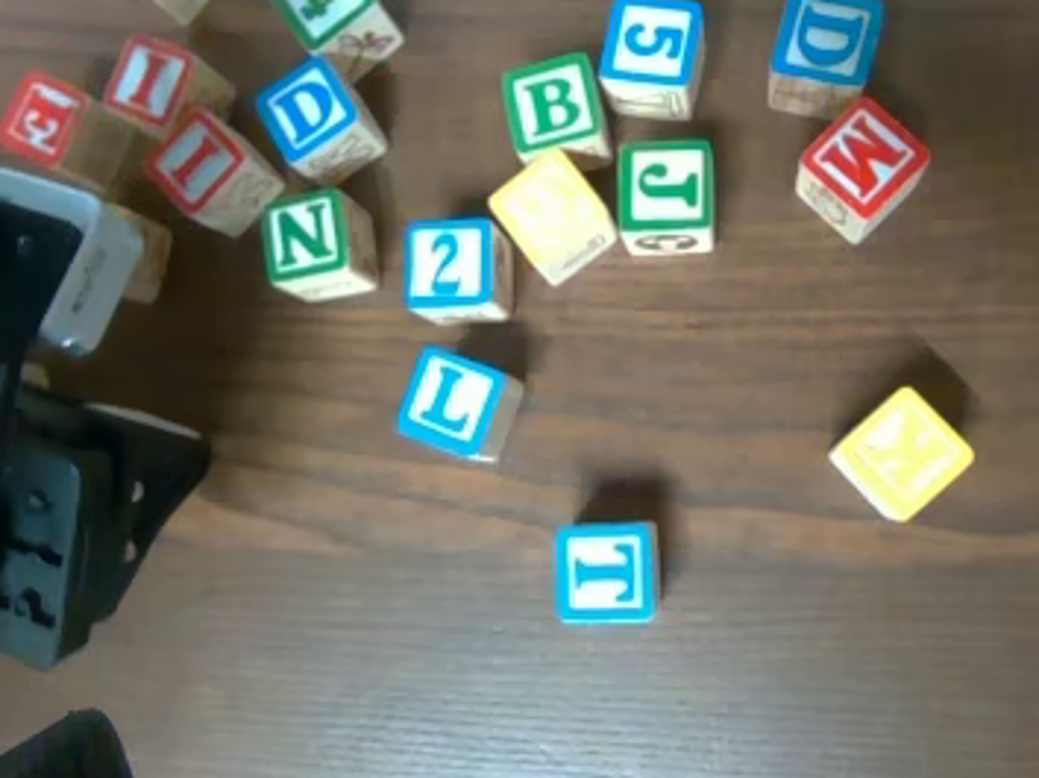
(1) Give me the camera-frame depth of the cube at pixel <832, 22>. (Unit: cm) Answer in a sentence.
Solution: It's roughly 30.4cm from the lens.
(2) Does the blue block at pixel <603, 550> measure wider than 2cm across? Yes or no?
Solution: Yes.
